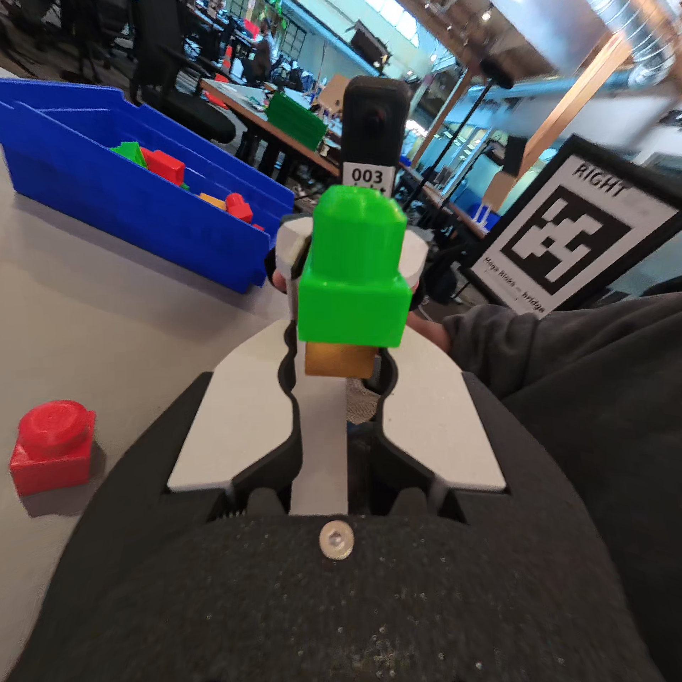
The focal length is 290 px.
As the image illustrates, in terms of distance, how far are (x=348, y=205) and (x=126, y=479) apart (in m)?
0.084

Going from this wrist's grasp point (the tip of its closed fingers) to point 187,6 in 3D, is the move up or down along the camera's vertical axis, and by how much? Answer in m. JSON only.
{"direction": "up", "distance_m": 3.427}

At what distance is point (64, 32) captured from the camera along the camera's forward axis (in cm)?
257.2

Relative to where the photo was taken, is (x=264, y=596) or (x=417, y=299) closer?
(x=264, y=596)

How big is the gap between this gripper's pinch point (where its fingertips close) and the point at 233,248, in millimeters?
265

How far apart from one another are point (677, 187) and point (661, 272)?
3.560 m

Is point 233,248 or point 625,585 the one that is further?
point 233,248

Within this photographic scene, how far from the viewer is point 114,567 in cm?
4.9

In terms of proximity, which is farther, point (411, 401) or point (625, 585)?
point (625, 585)

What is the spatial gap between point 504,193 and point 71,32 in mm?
4089

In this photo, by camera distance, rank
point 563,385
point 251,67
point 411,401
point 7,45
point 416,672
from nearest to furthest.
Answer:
point 416,672 → point 411,401 → point 563,385 → point 7,45 → point 251,67

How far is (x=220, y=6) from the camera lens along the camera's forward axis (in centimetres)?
372.1

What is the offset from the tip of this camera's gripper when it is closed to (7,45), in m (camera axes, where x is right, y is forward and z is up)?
(-2.382, 1.900, 2.102)

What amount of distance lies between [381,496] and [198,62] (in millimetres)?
2678

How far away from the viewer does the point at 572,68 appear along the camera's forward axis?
3193 millimetres

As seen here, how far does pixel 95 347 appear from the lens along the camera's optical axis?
0.248 m

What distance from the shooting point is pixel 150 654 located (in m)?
0.038

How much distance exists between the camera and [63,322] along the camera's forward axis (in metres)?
0.249

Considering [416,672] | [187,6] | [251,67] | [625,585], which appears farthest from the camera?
[251,67]

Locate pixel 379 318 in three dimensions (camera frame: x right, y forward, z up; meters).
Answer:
(0.012, 0.088, 0.007)

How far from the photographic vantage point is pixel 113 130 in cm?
42.8

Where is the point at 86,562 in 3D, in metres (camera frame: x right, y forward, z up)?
(-0.044, 0.050, -0.038)

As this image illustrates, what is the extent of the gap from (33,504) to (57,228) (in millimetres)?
296

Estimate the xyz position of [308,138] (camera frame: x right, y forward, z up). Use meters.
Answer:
(-0.165, 1.466, 1.038)

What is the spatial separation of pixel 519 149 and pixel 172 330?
253.9 centimetres

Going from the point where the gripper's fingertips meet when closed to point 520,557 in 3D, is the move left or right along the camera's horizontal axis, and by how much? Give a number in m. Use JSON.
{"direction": "right", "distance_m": 0.032}

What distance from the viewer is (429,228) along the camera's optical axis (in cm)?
363.7
